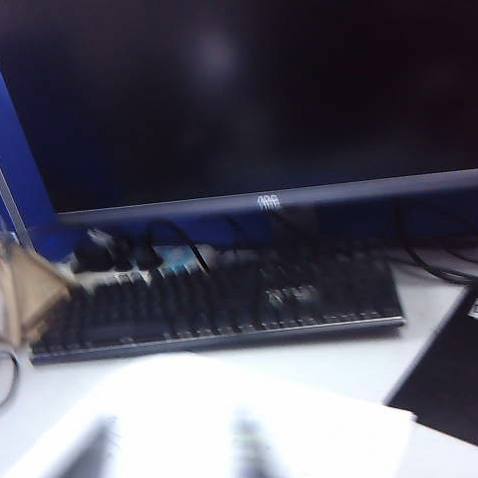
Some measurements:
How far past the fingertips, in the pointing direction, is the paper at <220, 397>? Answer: About 9.0 inches.
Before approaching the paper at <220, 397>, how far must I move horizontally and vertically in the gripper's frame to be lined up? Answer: Right by 0.4 inches, down by 10.9 inches.
